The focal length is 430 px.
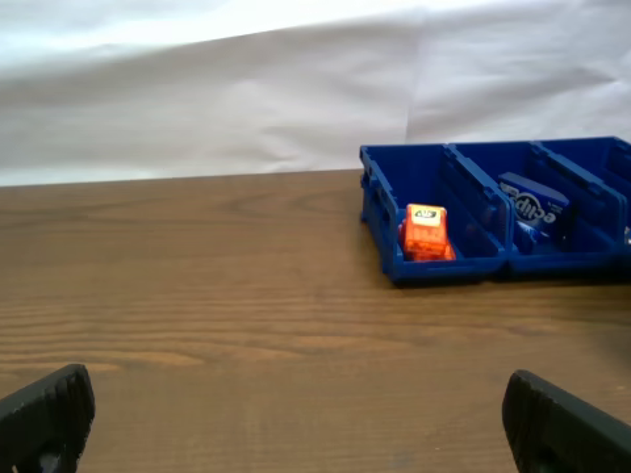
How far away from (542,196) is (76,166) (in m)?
0.579

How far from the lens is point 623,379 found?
313mm

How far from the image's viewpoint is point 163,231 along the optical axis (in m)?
0.475

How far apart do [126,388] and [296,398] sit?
0.121m

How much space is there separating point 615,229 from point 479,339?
0.529 ft

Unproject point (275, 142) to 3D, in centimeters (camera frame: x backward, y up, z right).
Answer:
(-59.0, 13.0, -5.6)

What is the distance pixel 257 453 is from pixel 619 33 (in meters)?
0.661

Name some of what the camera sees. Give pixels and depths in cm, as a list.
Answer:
- blue candy (531,202): 43.7 cm

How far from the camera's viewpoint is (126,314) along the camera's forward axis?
35.9cm

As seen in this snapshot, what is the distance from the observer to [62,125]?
544mm

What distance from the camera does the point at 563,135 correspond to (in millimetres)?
640

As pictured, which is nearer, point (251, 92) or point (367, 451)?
point (367, 451)

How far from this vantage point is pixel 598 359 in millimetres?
328

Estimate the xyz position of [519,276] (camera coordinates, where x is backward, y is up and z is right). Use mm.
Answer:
(-411, -38, 191)

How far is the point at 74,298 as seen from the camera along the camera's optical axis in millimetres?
375

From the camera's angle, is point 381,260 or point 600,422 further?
point 381,260

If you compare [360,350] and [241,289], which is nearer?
[360,350]

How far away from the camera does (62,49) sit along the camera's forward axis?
499mm
